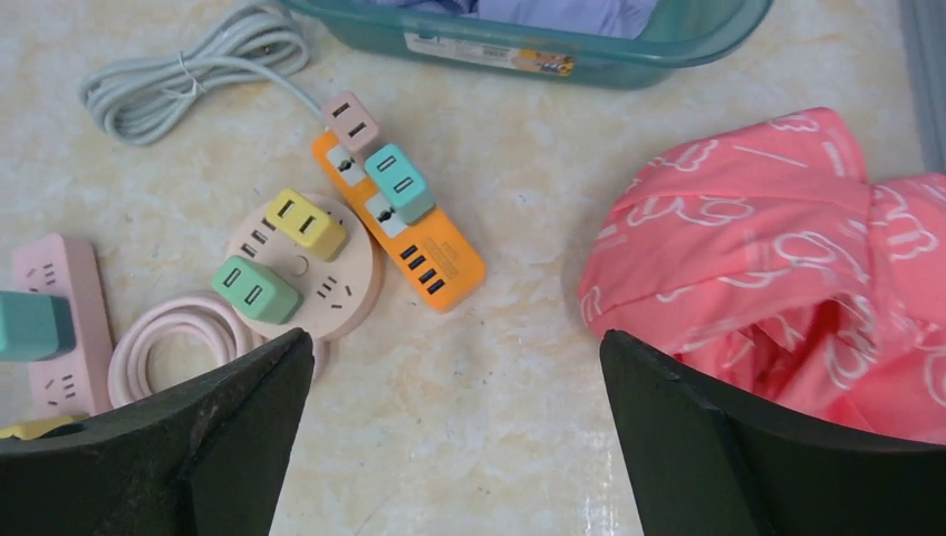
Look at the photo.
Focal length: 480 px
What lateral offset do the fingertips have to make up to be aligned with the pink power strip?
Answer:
left: 29.9 centimetres
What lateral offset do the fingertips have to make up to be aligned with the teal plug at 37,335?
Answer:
left: 27.5 centimetres
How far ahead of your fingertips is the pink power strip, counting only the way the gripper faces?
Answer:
14.8 centimetres
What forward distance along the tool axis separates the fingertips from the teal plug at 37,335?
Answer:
8.6 centimetres
